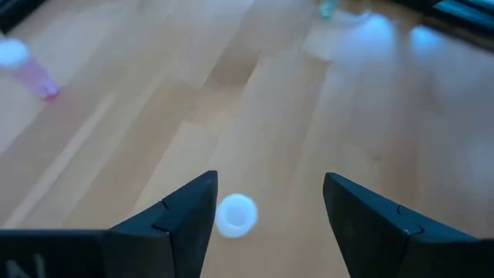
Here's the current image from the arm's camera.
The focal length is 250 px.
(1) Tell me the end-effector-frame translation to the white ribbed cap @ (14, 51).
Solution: 8.9 in left; 2.2 in up; 5.6 in forward
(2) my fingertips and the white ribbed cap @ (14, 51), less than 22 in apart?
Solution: Yep
